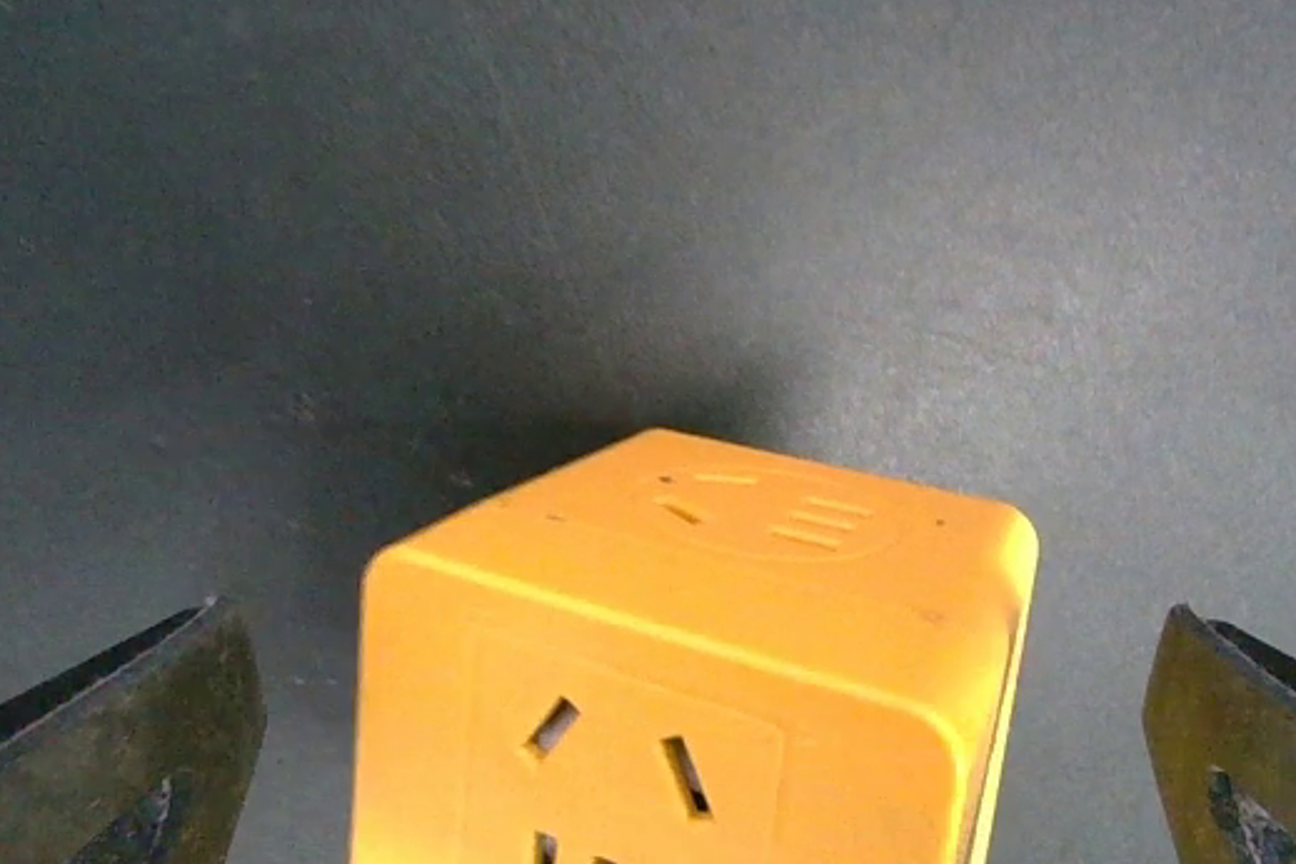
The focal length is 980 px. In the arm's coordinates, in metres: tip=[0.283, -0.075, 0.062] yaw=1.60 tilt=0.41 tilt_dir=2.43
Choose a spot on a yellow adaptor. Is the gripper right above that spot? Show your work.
Yellow adaptor: pixel (687, 680)
Spot straight below the gripper: (705, 670)
Error right in the image: about -0.005 m
Error up in the image: about 0.005 m
Image right, in the arm's axes = (cos(yaw), sin(yaw)) = (cos(1.60), sin(1.60)) = (-0.029, 1.000)
Image up, in the arm's axes = (-sin(yaw), cos(yaw)) = (-1.000, -0.029)
Move = error right * image right + error up * image up = -0.005 * (-0.029, 1.000) + 0.005 * (-1.000, -0.029) = (-0.005, -0.005) m
Target = tip + move = (0.283, -0.075) + (-0.005, -0.005) = (0.278, -0.080) m
Length of the move = sqrt((-0.005)^2 + (-0.005)^2) = 0.007 m
Lined up (within 0.02 m)? 0.007 < 0.02, so yes
